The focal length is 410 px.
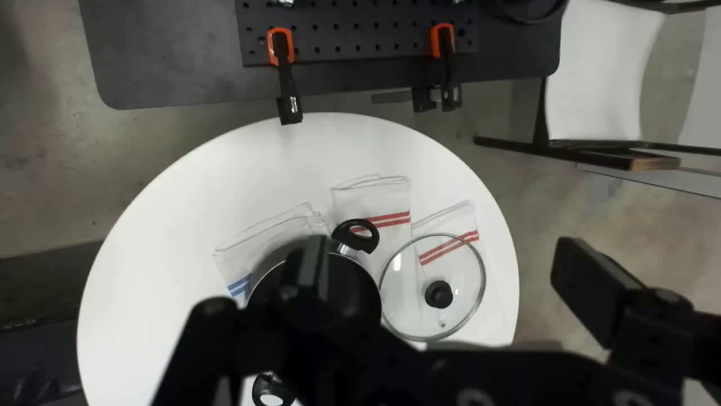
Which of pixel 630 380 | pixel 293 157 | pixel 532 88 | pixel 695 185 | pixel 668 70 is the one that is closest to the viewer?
pixel 630 380

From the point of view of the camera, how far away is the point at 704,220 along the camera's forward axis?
2.423 meters

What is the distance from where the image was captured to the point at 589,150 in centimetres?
140.8

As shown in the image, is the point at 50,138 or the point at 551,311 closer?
the point at 50,138

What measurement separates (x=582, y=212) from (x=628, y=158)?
0.991 metres

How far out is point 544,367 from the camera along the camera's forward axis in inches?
3.61

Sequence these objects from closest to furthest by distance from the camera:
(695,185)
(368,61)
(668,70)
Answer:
(368,61)
(695,185)
(668,70)

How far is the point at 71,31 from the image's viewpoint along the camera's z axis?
4.199 feet

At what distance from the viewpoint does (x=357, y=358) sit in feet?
0.279

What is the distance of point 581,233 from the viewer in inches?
86.07

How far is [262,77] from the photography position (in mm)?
495

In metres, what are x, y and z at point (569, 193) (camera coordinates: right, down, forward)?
(1.055, -0.060, 2.099)

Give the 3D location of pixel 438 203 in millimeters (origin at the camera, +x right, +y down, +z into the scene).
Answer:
(159, -2, 849)

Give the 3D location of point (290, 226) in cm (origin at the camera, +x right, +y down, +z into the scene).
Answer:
(-13.5, 4.2, 79.4)

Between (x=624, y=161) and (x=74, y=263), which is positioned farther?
(x=74, y=263)

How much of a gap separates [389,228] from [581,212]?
1.707 m

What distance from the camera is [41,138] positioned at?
4.351ft

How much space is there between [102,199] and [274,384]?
1041 millimetres

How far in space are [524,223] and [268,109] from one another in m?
1.361

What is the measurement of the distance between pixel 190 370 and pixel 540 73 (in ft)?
2.112

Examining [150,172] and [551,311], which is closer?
[150,172]

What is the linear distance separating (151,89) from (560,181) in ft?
6.635

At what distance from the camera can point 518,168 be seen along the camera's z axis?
6.480 feet
